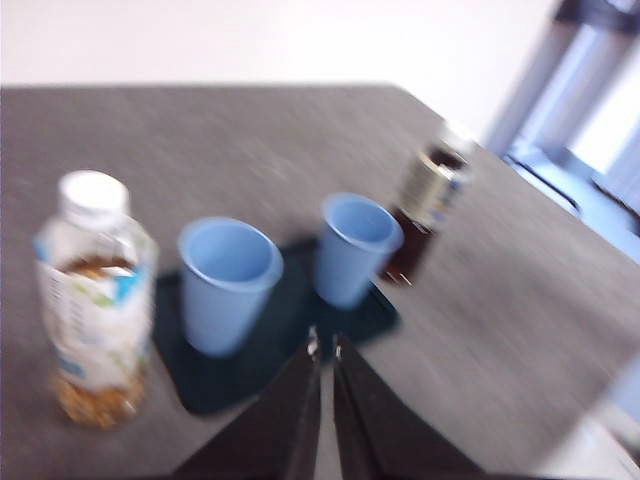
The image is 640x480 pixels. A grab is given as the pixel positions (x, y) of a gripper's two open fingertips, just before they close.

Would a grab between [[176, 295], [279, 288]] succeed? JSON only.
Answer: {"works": true}

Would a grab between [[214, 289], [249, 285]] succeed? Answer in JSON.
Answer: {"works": false, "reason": "too_narrow"}

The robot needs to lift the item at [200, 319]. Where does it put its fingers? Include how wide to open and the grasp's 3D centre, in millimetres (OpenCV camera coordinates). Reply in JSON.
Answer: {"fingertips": [[174, 283], [276, 283]], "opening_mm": 90, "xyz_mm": [-88, 38, 402]}

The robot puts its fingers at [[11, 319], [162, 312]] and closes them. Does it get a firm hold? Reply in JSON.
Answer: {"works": false, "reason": "slips"}

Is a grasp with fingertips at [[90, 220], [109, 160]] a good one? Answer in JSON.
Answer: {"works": false, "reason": "finger_hits_object"}

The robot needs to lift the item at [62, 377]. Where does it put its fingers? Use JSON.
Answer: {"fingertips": [[20, 225], [166, 233]]}

